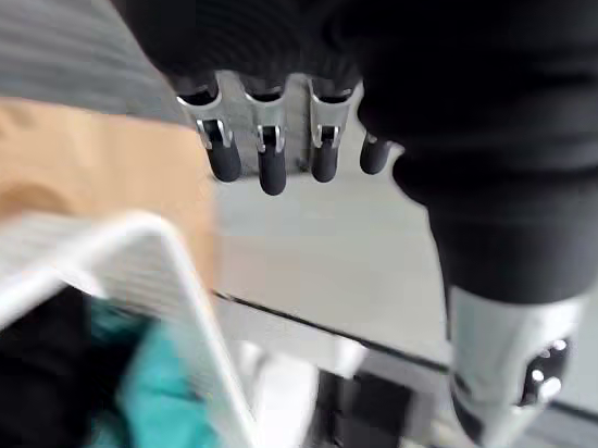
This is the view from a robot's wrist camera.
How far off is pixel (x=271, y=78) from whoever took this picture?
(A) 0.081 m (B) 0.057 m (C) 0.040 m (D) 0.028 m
(A) 0.081 m
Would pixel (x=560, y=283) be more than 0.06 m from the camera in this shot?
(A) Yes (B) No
(A) Yes
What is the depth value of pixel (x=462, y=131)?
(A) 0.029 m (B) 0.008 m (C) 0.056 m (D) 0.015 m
(C) 0.056 m
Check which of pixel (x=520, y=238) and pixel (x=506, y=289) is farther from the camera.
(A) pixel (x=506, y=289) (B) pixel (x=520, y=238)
(A) pixel (x=506, y=289)
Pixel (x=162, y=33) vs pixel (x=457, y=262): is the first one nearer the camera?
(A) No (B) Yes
(B) Yes
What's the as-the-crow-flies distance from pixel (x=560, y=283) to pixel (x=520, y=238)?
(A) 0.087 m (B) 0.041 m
(B) 0.041 m
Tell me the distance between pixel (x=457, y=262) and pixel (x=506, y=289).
0.017 m
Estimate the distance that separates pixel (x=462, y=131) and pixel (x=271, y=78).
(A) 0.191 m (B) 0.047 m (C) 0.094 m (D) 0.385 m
(B) 0.047 m
